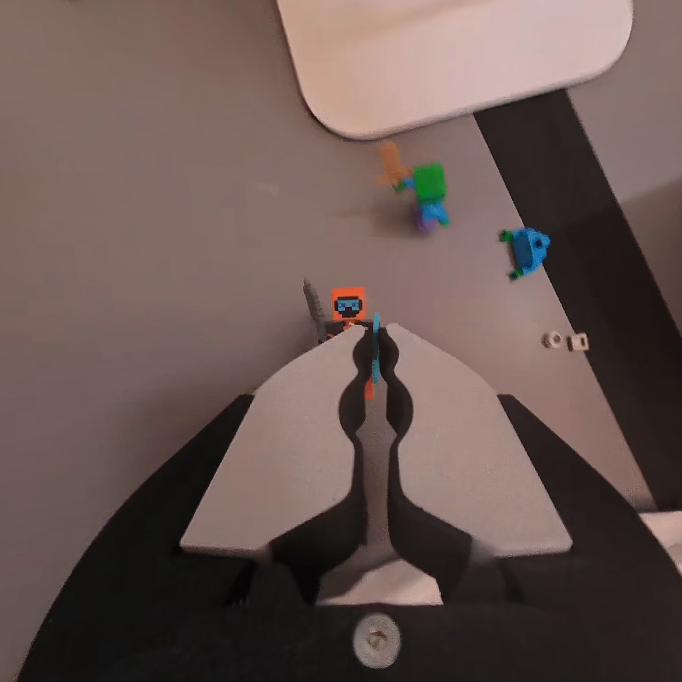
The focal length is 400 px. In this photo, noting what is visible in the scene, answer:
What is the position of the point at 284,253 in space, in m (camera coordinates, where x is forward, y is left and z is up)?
(0.210, 0.026, 0.043)

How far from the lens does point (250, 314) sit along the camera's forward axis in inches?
8.27

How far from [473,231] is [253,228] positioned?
0.364ft

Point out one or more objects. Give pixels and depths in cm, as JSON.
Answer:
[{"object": "orange minifigure", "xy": [348, 304], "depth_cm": 15.1}, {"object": "blue torso", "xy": [527, 250], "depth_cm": 18.7}, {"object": "green-headed minifigure", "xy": [428, 192], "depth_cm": 16.2}]

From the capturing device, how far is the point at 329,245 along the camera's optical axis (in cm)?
20.8

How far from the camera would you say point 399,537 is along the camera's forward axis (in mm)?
73

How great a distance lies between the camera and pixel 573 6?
0.645ft

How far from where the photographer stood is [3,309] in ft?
0.727

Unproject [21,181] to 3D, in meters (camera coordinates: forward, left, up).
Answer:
(0.224, 0.158, 0.079)

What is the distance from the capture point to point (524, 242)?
18.9cm

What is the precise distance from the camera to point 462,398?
9.2 centimetres

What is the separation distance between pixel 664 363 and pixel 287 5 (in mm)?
259

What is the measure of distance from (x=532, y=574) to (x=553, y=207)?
0.629 feet

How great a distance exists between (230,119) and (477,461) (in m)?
0.210

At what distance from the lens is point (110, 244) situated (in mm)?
218
